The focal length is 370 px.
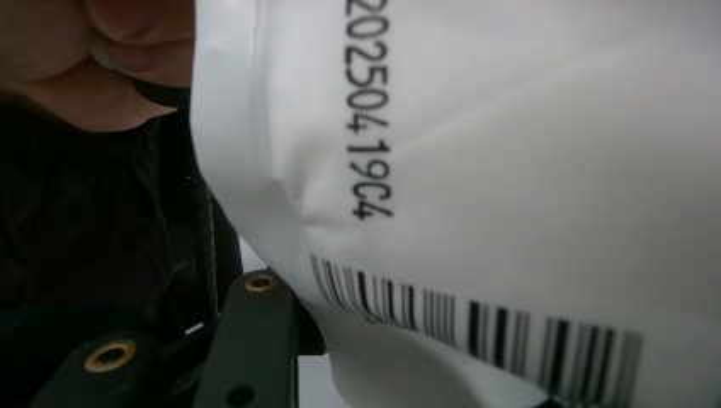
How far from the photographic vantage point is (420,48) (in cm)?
5.3

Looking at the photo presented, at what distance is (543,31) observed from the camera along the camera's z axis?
1.88 inches

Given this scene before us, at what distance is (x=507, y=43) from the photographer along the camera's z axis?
49mm
